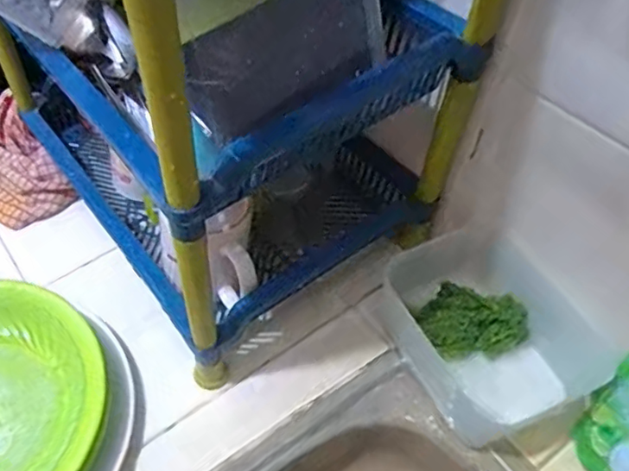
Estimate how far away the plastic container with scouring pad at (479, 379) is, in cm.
52.5
